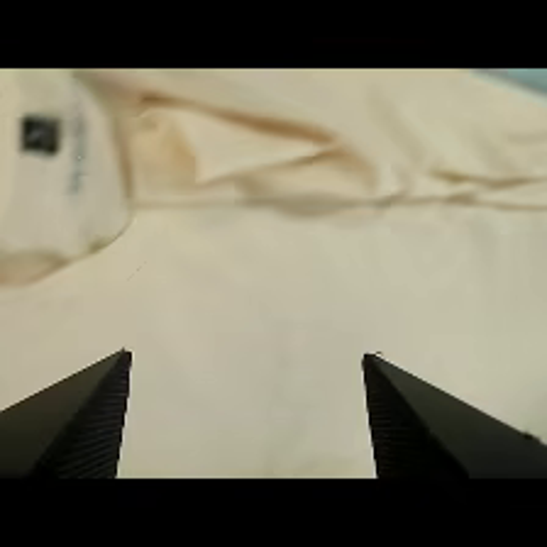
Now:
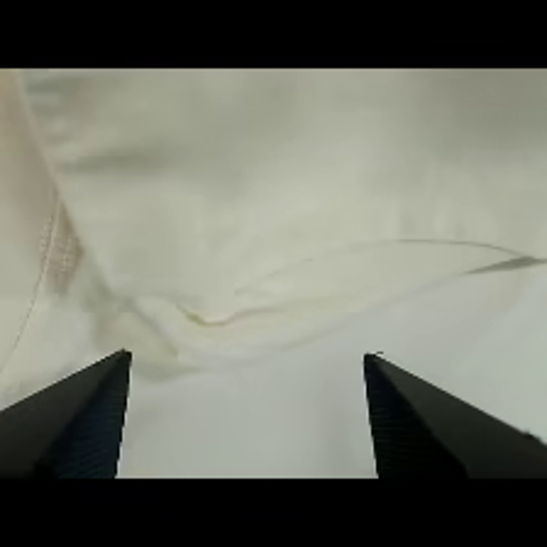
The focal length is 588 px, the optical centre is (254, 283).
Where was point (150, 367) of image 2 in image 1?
hidden
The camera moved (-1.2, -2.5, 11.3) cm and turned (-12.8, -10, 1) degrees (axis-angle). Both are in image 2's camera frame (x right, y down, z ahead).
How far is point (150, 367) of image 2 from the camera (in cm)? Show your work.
Match in image 1: hidden, so can't triangulate
Depth by eye ~ 22.0 cm
